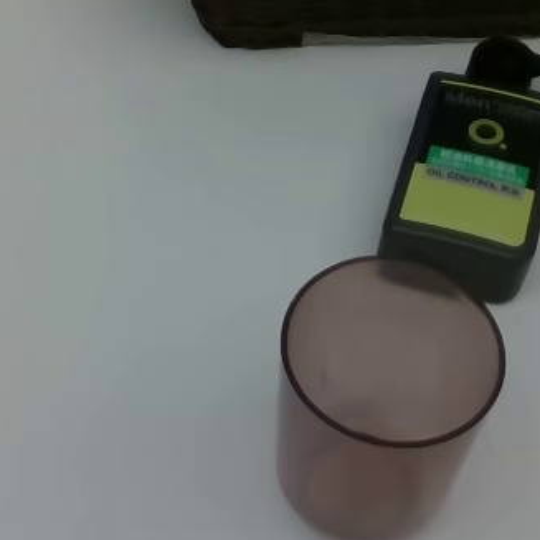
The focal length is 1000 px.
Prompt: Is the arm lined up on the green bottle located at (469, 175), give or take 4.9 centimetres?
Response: Nope.

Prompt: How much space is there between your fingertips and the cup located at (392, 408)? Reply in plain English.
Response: Right now, the cup located at (392, 408) is 26.7 centimetres from the gripper tips.

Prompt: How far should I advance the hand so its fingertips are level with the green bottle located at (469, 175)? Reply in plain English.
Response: For the fingertips to be even with the green bottle located at (469, 175), the arm must advance 31.3 centimetres.

